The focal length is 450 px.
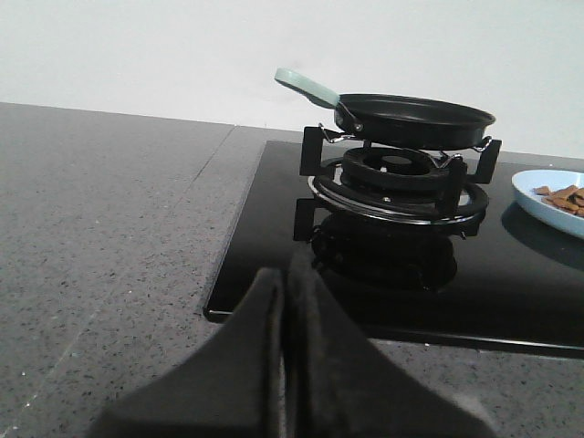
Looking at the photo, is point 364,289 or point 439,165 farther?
point 439,165

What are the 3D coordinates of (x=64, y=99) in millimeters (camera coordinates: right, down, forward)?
(-368, -159, 726)

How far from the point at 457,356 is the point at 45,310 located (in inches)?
9.03

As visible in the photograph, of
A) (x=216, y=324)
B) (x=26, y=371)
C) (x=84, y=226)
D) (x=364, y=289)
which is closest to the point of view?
(x=26, y=371)

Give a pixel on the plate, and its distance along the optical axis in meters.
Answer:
[547, 208], 0.405 meters

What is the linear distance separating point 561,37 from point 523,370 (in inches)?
23.89

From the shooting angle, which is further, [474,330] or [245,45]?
[245,45]

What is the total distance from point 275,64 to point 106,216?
0.417 metres

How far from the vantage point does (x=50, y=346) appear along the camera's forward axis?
226 mm

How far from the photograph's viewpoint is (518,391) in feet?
0.746

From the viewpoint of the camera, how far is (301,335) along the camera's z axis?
0.094 meters

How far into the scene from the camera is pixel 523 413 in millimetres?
214

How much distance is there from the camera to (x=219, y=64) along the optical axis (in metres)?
0.699

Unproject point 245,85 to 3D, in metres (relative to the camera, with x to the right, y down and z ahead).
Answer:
(-0.074, -0.180, 0.711)

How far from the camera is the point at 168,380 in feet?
0.218

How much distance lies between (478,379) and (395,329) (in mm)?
48

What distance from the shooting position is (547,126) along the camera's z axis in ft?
2.366

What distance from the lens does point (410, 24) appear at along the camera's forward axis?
0.669 meters
